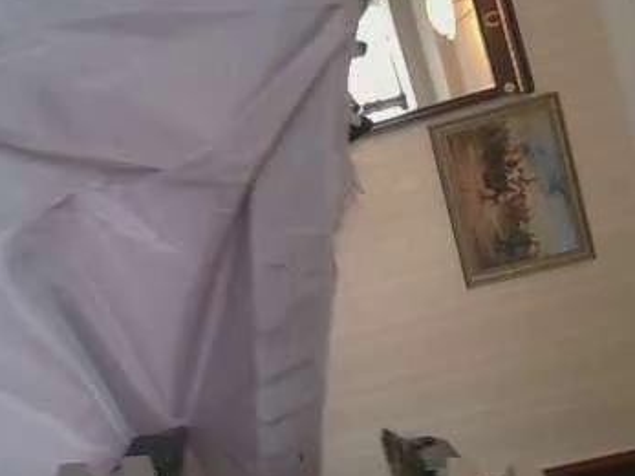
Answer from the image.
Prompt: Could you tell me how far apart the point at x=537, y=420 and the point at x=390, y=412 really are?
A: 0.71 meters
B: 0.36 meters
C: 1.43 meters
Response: A

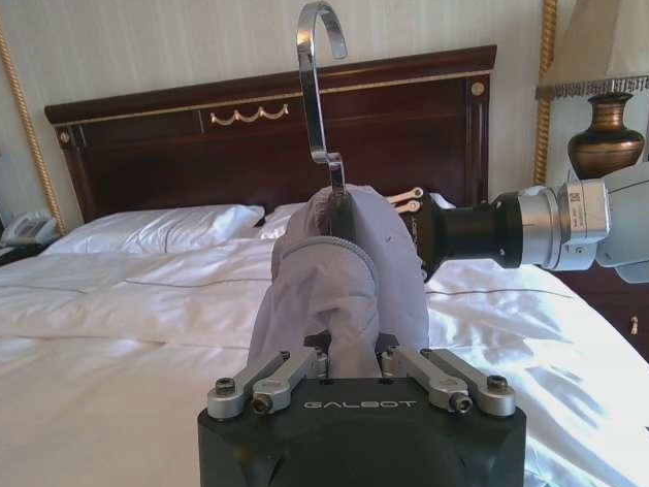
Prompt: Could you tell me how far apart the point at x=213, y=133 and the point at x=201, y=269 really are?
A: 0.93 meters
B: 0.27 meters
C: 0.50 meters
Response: A

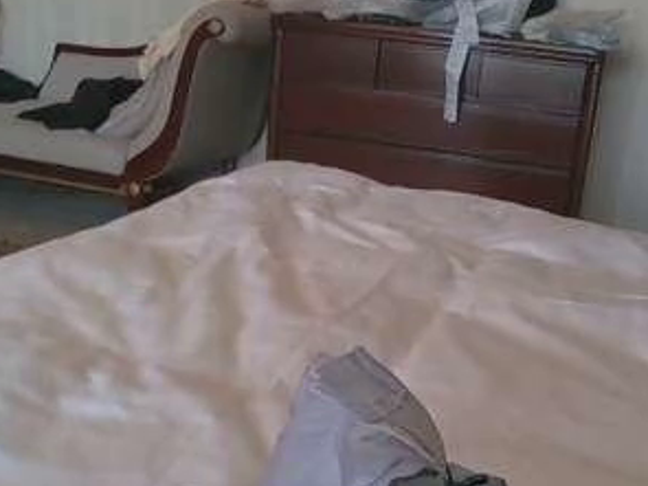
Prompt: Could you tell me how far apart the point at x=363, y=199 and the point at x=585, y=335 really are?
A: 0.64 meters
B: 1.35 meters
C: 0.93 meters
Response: A

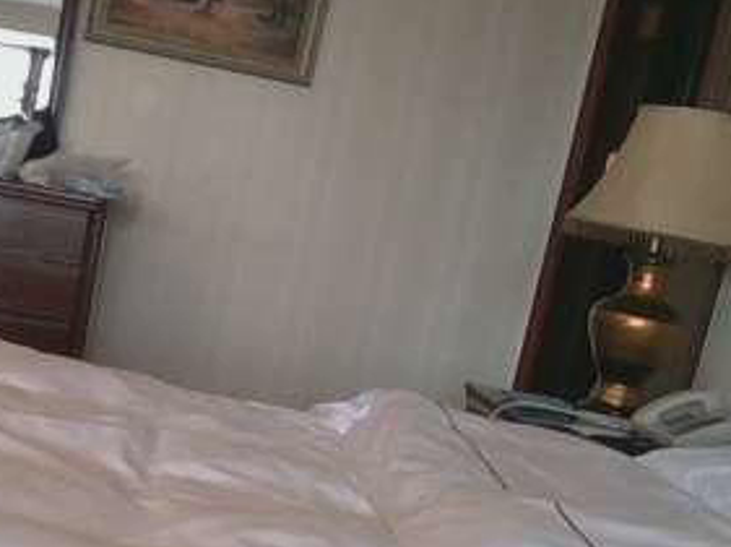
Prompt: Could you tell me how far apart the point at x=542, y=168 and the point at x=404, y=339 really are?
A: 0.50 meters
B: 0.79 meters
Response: B

